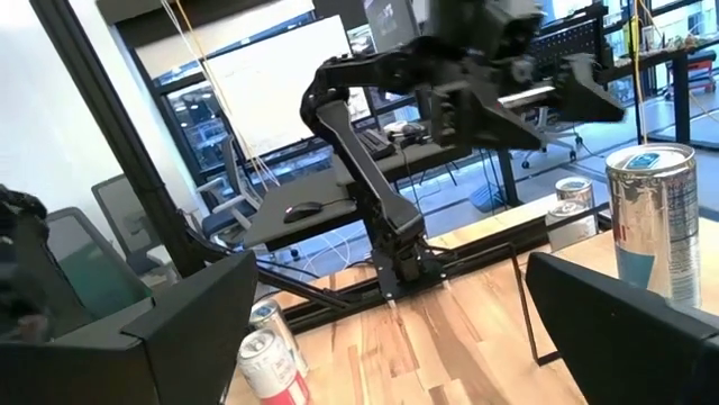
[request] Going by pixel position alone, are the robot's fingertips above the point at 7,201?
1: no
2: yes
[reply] 1
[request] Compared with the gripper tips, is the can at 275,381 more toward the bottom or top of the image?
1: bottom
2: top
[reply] 1
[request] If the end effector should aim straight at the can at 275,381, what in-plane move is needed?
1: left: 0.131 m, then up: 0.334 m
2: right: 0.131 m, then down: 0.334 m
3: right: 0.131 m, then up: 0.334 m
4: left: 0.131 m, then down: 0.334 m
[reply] 4
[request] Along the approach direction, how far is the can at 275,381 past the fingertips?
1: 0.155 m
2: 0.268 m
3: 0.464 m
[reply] 2
